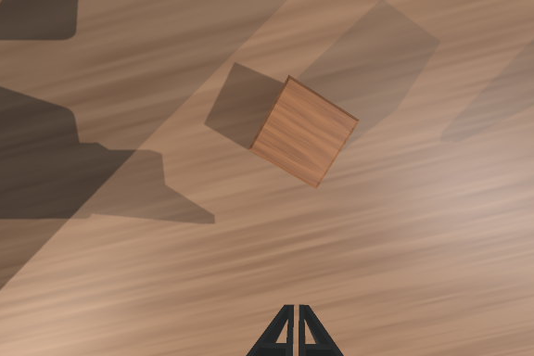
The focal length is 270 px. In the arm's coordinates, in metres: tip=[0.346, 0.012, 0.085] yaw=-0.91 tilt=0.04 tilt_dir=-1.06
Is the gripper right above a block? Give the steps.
Block: pixel (303, 133)
Where the gripper would land: (293, 242)
Error right in the image ≈ 0.002 m
Error up in the image ≈ 0.058 m
Image right, in the arm's axes = (cos(yaw), sin(yaw)) = (cos(-0.91), sin(-0.91)) = (0.614, -0.790)
Image up, in the arm's axes = (-sin(yaw), cos(yaw)) = (0.790, 0.614)
Move = error right × image right + error up × image up = 0.002 × (0.614, -0.790) + 0.058 × (0.790, 0.614) = (0.047, 0.034) m
Target = tip + move = (0.346, 0.012) + (0.047, 0.034) = (0.393, 0.046) m
Distance to move = √(0.047² + 0.034²) = 0.058 m
Lined up (within 0.02 m)? 0.058 ≥ 0.02, so no
